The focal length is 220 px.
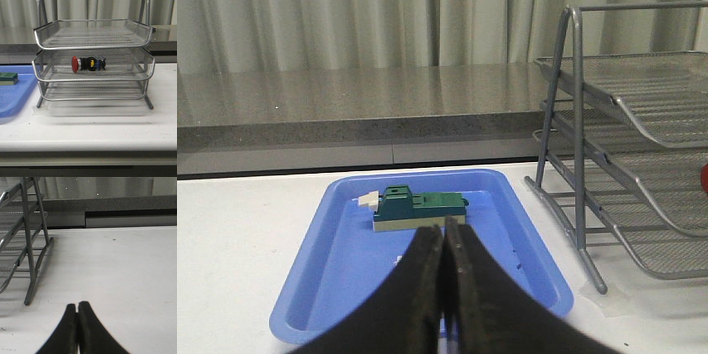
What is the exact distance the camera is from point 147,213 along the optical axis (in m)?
0.669

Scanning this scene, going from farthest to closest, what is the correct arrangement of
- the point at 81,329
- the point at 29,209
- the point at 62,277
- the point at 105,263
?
1. the point at 105,263
2. the point at 62,277
3. the point at 29,209
4. the point at 81,329

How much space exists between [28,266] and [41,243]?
13.9cm

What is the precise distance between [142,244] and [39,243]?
27.6cm

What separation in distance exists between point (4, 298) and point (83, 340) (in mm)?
357

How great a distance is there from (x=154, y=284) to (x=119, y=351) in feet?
1.247

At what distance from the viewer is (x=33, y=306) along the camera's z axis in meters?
0.384

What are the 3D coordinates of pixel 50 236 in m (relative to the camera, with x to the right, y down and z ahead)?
(-0.113, -0.086, 0.645)

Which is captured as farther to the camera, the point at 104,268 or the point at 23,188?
the point at 104,268

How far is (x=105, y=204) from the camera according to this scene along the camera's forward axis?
2.124 feet

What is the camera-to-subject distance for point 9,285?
438mm

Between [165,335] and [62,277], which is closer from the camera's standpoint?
[165,335]

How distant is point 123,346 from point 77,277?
184 mm

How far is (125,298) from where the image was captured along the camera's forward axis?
15.70 inches

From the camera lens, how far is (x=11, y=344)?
0.316m

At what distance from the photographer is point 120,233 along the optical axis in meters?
0.647

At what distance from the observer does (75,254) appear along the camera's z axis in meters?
0.550

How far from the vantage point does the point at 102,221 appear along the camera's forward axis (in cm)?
68.0

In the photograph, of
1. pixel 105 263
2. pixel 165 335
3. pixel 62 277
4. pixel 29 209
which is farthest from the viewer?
pixel 105 263

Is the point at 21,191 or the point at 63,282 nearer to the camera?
the point at 21,191

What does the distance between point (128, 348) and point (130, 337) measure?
2.1cm

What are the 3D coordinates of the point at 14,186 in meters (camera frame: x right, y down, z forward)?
(-0.118, -0.125, 0.343)

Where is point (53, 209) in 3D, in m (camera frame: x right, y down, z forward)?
(-0.107, -0.171, 0.662)
